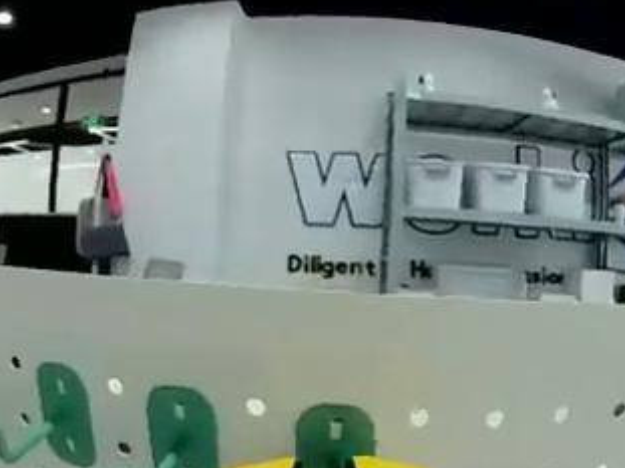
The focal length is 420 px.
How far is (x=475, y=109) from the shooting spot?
6.375 feet

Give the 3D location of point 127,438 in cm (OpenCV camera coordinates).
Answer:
(-6.7, 7.3, 13.0)

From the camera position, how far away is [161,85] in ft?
7.78

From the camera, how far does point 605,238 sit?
2.30 m

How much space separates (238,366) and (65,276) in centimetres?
7.0

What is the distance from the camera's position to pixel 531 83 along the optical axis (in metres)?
2.44

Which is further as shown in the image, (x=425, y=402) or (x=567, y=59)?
(x=567, y=59)

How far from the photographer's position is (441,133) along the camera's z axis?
8.117 ft

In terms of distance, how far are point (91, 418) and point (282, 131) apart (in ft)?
8.36

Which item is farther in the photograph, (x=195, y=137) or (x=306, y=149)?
(x=306, y=149)

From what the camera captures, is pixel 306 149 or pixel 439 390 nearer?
pixel 439 390

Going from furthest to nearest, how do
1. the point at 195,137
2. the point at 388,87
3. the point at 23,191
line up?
the point at 23,191
the point at 388,87
the point at 195,137

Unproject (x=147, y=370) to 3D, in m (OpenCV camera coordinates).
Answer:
(-0.055, 0.045, 0.128)

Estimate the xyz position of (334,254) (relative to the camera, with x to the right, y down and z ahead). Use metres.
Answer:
(0.133, 0.121, 2.558)

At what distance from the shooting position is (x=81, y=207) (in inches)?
89.30

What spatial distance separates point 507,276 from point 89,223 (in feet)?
7.54

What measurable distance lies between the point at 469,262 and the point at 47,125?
11.950ft

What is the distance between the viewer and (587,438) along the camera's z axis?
114 mm

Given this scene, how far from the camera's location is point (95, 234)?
224.4cm

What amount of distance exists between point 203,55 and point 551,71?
2.27m

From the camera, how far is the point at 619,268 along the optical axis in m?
2.29

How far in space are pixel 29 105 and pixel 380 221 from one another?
11.157ft

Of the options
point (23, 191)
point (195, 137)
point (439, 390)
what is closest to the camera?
point (439, 390)
